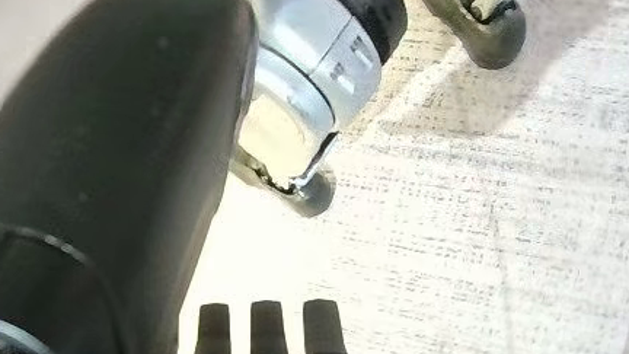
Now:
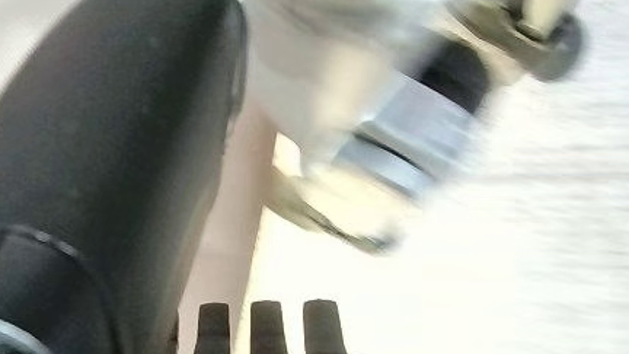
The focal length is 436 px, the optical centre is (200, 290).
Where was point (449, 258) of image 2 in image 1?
[380, 227]
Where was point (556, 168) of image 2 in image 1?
[485, 152]
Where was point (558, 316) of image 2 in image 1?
[468, 290]
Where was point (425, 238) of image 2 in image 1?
[362, 205]
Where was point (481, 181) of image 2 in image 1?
[417, 157]
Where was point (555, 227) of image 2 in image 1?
[476, 207]
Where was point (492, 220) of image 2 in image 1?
[423, 195]
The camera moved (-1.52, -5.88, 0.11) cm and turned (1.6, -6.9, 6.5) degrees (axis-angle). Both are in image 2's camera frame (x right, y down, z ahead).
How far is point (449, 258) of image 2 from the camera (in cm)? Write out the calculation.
Match in image 1: (380, 227)
Lens distortion: small
Without the rotation = (380, 227) rotated by (-1.6, 6.9, -6.5) degrees = (436, 212)
Parallax in y = 212 - 258 = -46 px
Pixels from centre = 212 - 290 = -78 px
Depth = (focal length * move down - pixels from centre * move ahead) / parallax = (436 * (-5.88) - (-78) * 0.11) / (-46) = (-2563.68 - (-8.58)) / (-46) = -2555.1 / (-46) = 55.5 cm
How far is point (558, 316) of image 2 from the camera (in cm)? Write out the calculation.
Match in image 1: (468, 290)
Lens distortion: small
Without the rotation = (468, 290) rotated by (-1.6, 6.9, -6.5) degrees = (545, 267)
Parallax in y = 267 - 316 = -49 px
Pixels from centre = 267 - 290 = -23 px
Depth = (focal length * move down - pixels from centre * move ahead) / parallax = (436 * (-5.88) - (-23) * 0.11) / (-49) = (-2563.68 - (-2.53)) / (-49) = -2561.15 / (-49) = 52.3 cm
